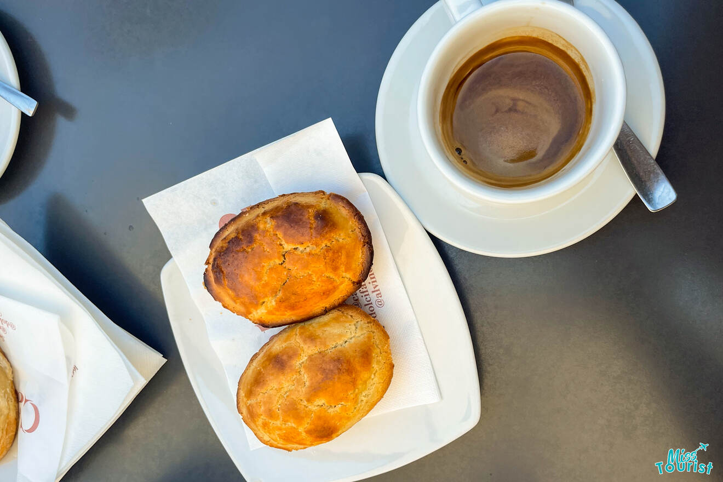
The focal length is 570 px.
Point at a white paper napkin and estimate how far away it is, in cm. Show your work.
Position in the image: (264, 183)
Opposite edges: (201, 174), (438, 391)
Size in the image = √((438 − 201)² + (391 − 174)²) = 321 px
True size ≈ 15.2 cm
Distance = focal length × true size / size in the image = 570 × 15.2 / 321 = 27.0 cm
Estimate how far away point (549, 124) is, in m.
0.241
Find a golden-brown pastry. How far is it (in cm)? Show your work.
Position in the image: (290, 257)
Opposite edges: (205, 285), (369, 233)
Size in the image = √((369 − 205)² + (285 − 233)²) = 172 px
True size ≈ 7.5 cm
Distance = focal length × true size / size in the image = 570 × 7.5 / 172 = 24.9 cm
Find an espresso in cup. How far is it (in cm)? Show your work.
Position in the image: (517, 110)
Opposite edges: (460, 169), (575, 49)
Size in the image = √((575 − 460)² + (169 − 49)²) = 166 px
True size ≈ 7.0 cm
Distance = focal length × true size / size in the image = 570 × 7.0 / 166 = 24.0 cm
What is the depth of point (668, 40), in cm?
26.5
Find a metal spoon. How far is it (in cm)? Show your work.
Position in the image: (643, 171)
Opposite edges: (620, 129), (665, 206)
Size in the image = √((665 − 620)² + (206 − 129)²) = 89 px
True size ≈ 3.5 cm
Distance = focal length × true size / size in the image = 570 × 3.5 / 89 = 22.4 cm
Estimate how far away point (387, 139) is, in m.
0.248
